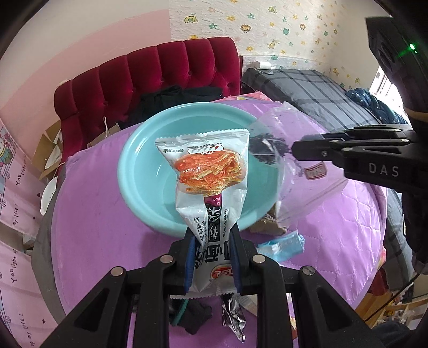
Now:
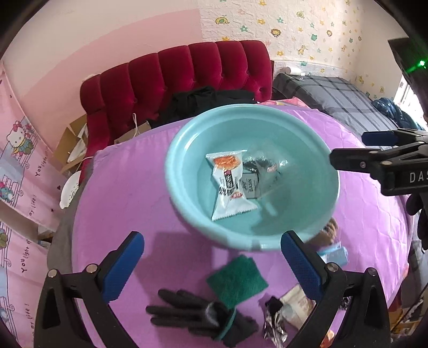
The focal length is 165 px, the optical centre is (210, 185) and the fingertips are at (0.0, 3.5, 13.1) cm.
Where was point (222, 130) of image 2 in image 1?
[173, 130]
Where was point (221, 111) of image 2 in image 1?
[173, 111]
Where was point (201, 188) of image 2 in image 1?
[159, 186]
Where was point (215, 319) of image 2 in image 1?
[171, 305]
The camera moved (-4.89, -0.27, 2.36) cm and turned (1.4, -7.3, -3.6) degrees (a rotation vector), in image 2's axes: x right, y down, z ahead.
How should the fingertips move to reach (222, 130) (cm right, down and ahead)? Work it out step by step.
Match in image 1: (173, 130)
Lens distortion: too large to triangulate
Depth by eye: about 31.3 cm
Right of the camera: about 2.4 cm
Down from the camera: about -10.9 cm
Offset = (right, down, depth) - fingertips = (2.4, -10.9, 31.3) - (0.0, 3.5, 13.1) = (2.4, -14.4, 18.2) cm
Between the fingers? no
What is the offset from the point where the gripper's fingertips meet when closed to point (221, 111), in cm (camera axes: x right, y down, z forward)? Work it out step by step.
Match in image 1: (173, 111)
Lens distortion: too large to triangulate
Depth by eye: about 29.7 cm
Right of the camera: about 2.1 cm
Down from the camera: about -14.3 cm
Offset = (right, down, depth) - fingertips = (2.1, -14.3, 29.7) - (0.0, 3.5, 13.1) = (2.1, -17.8, 16.6) cm
Between the fingers? no
